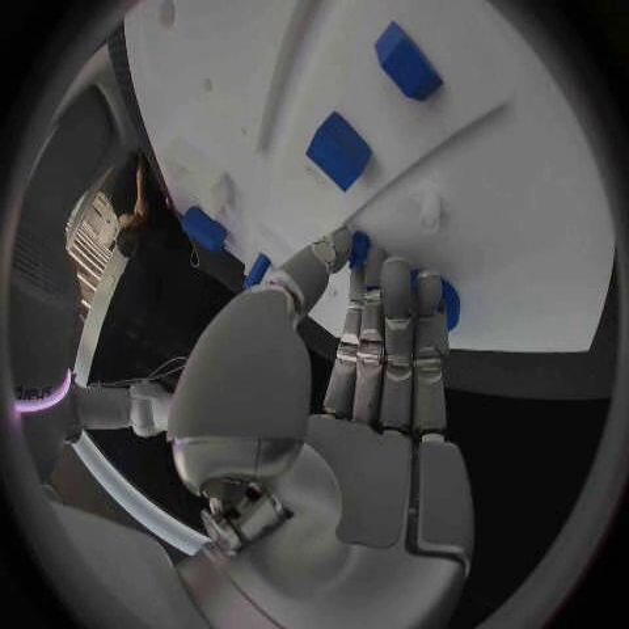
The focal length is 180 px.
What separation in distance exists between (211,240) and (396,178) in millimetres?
217

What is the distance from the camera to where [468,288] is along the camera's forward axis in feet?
0.30

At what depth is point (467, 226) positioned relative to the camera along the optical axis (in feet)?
0.21

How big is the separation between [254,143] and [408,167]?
0.08 metres

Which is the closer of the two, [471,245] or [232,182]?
[471,245]

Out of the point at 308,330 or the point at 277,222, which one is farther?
the point at 308,330

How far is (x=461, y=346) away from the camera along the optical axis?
14.5cm

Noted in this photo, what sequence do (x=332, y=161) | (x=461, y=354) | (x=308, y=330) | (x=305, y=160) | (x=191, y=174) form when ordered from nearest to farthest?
1. (x=332, y=161)
2. (x=305, y=160)
3. (x=191, y=174)
4. (x=461, y=354)
5. (x=308, y=330)

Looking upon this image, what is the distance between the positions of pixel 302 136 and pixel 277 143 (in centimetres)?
2.3

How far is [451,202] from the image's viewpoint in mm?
63

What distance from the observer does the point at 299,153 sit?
0.262 ft

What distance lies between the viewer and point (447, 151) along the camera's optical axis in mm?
48

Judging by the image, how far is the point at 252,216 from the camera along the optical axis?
158mm

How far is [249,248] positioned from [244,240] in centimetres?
1.3

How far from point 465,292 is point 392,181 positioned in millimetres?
80

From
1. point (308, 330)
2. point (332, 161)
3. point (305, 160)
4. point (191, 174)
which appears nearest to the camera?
point (332, 161)

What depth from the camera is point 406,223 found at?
3.46 inches

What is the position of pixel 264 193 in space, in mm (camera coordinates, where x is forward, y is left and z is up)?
(124, 41, 76)

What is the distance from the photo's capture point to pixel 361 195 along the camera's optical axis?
8.2 cm

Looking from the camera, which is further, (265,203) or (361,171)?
(265,203)

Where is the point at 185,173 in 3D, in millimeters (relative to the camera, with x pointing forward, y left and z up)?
(113, 117, 100)

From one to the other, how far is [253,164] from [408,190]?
101 millimetres

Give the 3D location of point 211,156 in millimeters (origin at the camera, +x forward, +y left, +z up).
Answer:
(110, 88, 105)
